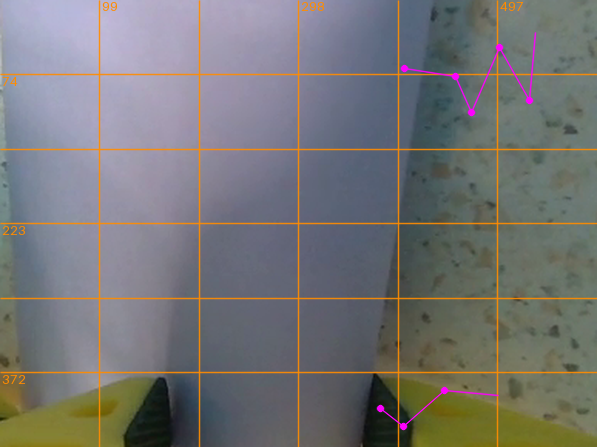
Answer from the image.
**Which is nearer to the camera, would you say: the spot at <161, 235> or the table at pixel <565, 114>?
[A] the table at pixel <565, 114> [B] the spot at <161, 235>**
A

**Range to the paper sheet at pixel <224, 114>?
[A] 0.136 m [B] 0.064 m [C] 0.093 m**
C

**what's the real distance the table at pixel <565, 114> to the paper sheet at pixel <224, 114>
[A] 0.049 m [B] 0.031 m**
A

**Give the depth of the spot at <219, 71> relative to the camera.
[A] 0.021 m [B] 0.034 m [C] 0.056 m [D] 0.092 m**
D

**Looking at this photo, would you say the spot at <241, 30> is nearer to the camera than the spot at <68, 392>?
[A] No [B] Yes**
B

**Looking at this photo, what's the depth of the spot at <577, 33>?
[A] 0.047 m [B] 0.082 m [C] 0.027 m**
B

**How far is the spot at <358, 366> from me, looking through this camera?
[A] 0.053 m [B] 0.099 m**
B

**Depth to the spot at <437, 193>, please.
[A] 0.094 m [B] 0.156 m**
A

